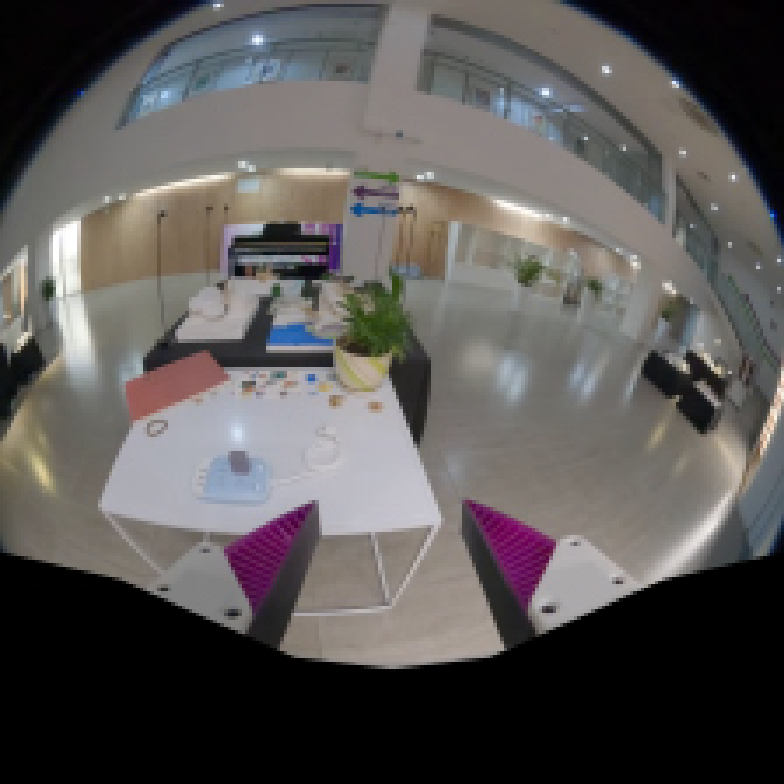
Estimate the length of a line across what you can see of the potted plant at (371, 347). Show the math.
Actual span: about 32.1 cm
Opposite edges: (365, 391), (380, 284)
Apparent span = sqrt((380 - 365)^2 + (391 - 284)^2) = 108 px
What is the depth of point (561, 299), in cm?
704.4
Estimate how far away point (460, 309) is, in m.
4.801
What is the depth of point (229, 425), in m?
0.740
